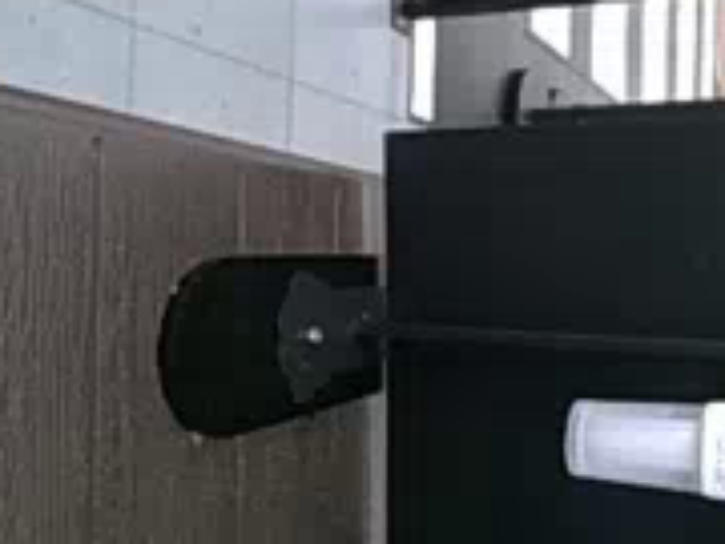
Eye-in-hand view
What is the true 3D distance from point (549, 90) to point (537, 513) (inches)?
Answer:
Around 105.5 inches.
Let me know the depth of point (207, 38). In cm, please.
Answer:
Around 157.9 centimeters.
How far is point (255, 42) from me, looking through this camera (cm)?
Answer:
Around 168.4 centimeters.
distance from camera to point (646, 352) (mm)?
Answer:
Around 411 millimeters.
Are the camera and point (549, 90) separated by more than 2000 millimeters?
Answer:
Yep.
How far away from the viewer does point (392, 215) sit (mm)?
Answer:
Around 519 millimeters.
